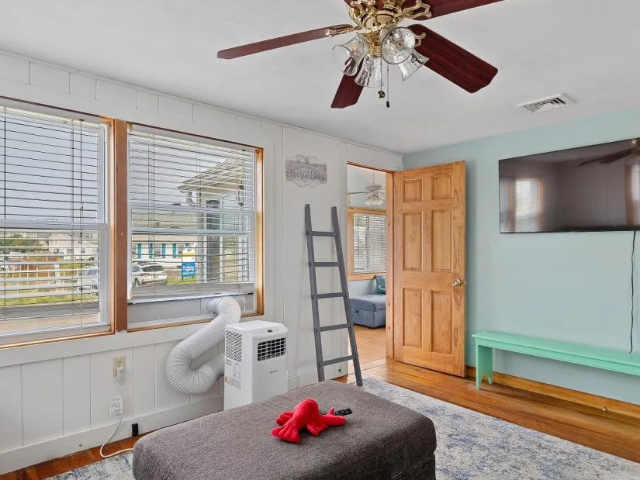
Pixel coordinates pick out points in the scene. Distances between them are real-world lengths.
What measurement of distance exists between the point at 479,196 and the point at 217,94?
9.08ft

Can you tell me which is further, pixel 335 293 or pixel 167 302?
pixel 335 293

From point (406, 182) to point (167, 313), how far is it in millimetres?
2923

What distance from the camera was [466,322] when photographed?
4371 mm

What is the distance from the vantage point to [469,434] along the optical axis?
115 inches

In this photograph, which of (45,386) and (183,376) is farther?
(183,376)

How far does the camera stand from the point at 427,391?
376cm

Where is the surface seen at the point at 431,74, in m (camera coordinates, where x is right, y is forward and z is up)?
(0.69, 2.62, 1.03)

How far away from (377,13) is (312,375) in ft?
10.7

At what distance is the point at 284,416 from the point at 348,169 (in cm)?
572

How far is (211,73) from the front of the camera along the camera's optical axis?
2641mm

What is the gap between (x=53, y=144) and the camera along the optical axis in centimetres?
257

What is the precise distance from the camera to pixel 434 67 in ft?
6.00

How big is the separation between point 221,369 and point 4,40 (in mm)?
2482

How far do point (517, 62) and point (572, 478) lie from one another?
2435 mm

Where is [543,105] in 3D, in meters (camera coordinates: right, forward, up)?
(1.72, 3.27, 1.04)

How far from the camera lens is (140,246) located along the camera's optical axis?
2.94 metres

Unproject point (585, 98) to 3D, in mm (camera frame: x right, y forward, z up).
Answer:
(1966, 3165, 1047)

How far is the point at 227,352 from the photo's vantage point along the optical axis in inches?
120

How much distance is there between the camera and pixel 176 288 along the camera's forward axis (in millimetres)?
3137

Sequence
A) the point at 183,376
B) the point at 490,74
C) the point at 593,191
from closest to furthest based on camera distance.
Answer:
1. the point at 490,74
2. the point at 183,376
3. the point at 593,191

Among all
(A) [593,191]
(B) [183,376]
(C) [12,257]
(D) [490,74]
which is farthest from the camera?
(A) [593,191]
